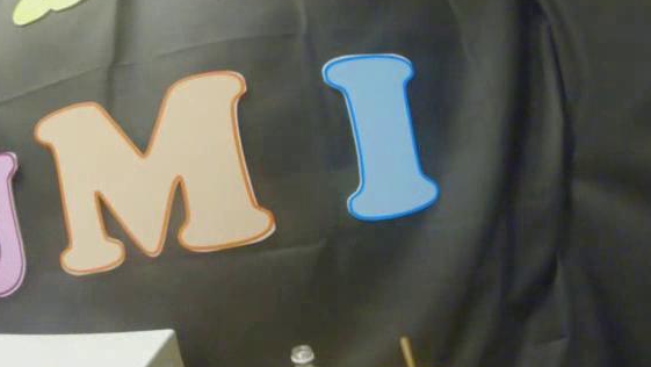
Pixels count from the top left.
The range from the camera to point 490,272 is 63.3 cm.
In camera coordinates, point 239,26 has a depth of 58.9 cm.
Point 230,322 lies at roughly 53.7 cm from the camera.
